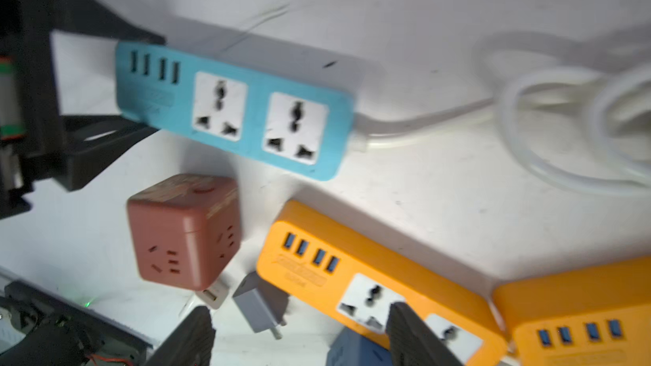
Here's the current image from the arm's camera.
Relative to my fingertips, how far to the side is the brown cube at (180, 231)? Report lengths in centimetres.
Left: 7.3cm
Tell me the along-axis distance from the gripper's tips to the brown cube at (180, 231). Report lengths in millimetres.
Approximately 66mm
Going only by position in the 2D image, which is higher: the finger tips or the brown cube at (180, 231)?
The brown cube at (180, 231)
